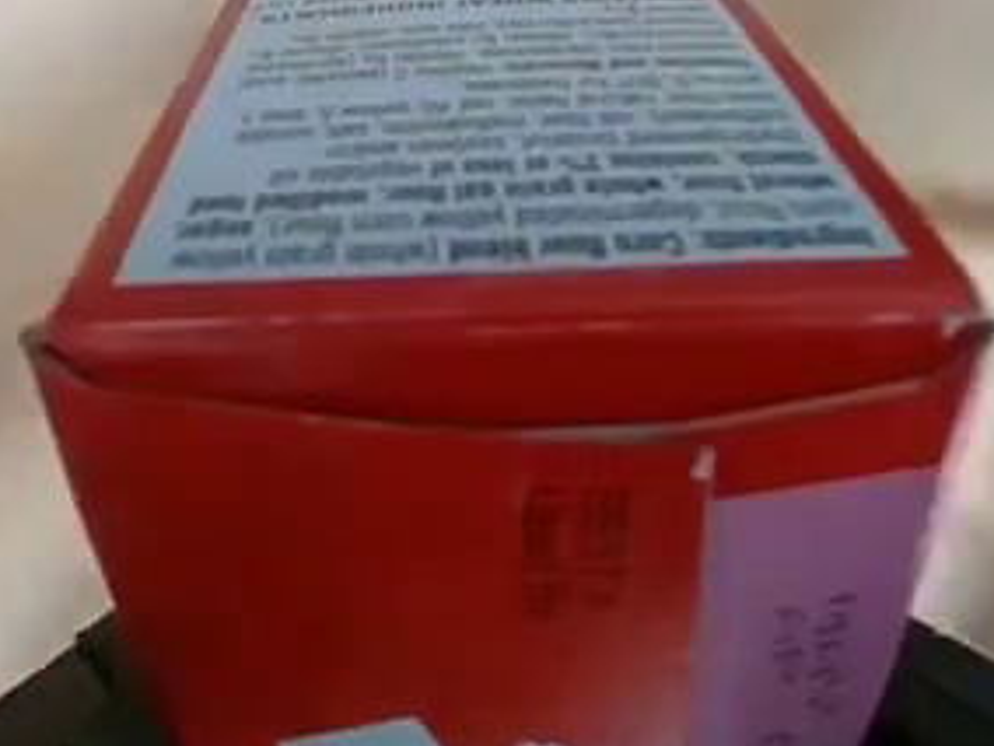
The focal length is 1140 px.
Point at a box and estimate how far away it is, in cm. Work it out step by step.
Pixel: (505, 348)
Edge pixels: (50, 418), (953, 418)
Size in the image = 953 - 50 = 903 px
Physical size ~ 4.0 cm
Depth = focal length * physical size / size in the image = 1140 * 4.0 / 903 = 5.0 cm
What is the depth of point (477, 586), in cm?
5.4
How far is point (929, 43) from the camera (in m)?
0.48
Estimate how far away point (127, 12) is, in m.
0.31
